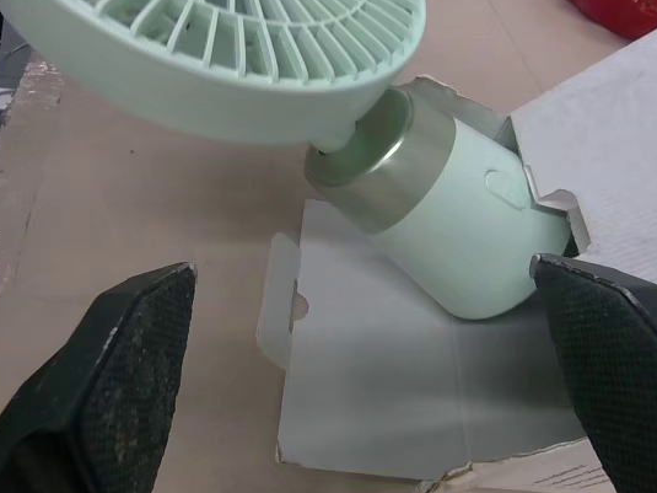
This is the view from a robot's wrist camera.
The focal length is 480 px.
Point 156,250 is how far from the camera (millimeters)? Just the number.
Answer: 245
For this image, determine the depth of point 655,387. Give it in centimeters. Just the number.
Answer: 6.5
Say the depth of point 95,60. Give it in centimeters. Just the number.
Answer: 10.2
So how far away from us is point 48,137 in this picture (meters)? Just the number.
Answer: 0.276
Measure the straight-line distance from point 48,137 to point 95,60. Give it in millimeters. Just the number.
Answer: 210
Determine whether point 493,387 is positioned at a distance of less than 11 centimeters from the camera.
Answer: no
